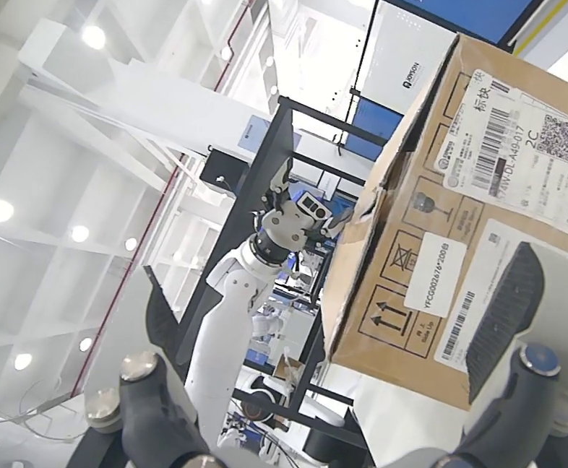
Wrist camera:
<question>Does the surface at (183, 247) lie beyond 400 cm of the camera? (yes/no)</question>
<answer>yes</answer>
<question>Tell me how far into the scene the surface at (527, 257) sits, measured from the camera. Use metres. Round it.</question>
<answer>0.08</answer>
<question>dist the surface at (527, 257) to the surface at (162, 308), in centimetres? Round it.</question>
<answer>11</answer>
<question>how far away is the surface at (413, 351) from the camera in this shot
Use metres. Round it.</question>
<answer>0.21</answer>
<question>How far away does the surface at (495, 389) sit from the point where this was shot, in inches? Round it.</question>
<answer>3</answer>
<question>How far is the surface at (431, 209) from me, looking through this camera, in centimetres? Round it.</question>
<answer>21</answer>
